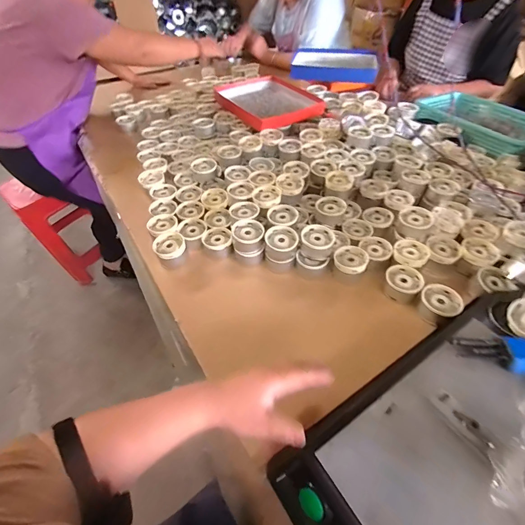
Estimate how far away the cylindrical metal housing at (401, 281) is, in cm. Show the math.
Endpoints: (384, 284), (424, 284)
True span ≈ 8.1 cm
Span in pixels = 424 - 384 = 40 px
Focal length ≈ 300 px
Distance = focal length · true span / span in pixels = 300 · 8.1 / 40 = 60.8 cm
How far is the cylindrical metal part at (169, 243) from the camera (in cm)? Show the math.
Endpoints: (152, 245), (186, 245)
True span ≈ 7.4 cm
Span in pixels = 186 - 152 = 34 px
Distance = focal length · true span / span in pixels = 300 · 7.4 / 34 = 65.3 cm
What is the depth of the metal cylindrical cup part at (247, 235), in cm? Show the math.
Endpoints: (247, 219), (247, 254)
True span ≈ 7.7 cm
Span in pixels = 254 - 219 = 35 px
Distance = focal length · true span / span in pixels = 300 · 7.7 / 35 = 66.0 cm
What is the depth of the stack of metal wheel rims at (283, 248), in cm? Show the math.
Endpoints: (281, 225), (281, 272)
True span ≈ 10.2 cm
Span in pixels = 272 - 225 = 47 px
Distance = focal length · true span / span in pixels = 300 · 10.2 / 47 = 65.1 cm
